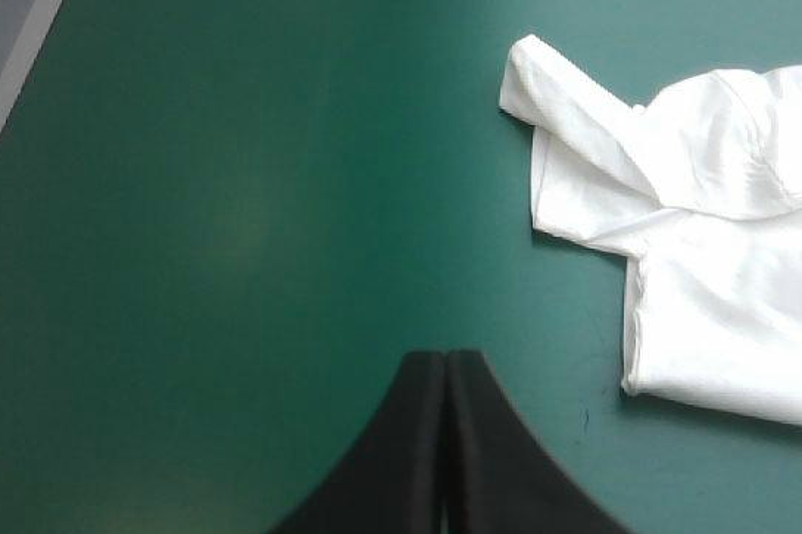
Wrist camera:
[INFO] the T-shirt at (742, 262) lateral offset from jaws: right 153 mm
[INFO] the T-shirt depth value: 373 mm
